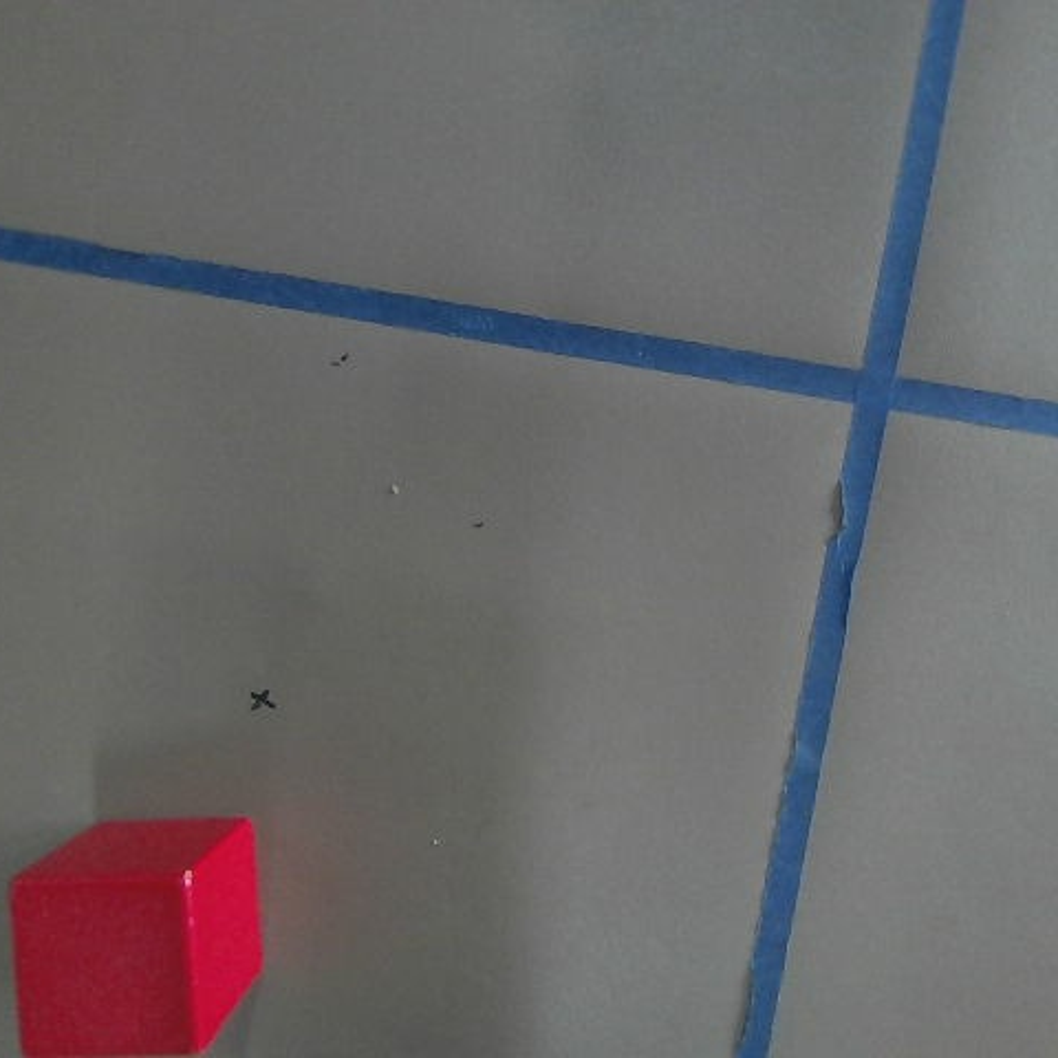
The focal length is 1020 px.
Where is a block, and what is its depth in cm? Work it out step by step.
Position in the image: (135, 924)
Edge pixels: (14, 942), (259, 932)
Size in the image = √((259 − 14)² + (942 − 932)²) = 245 px
Physical size ≈ 6.7 cm
Depth = focal length × physical size / size in the image = 1020 × 6.7 / 245 = 27.9 cm
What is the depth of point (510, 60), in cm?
30.7
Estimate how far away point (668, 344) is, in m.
0.31
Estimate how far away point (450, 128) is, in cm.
30.8
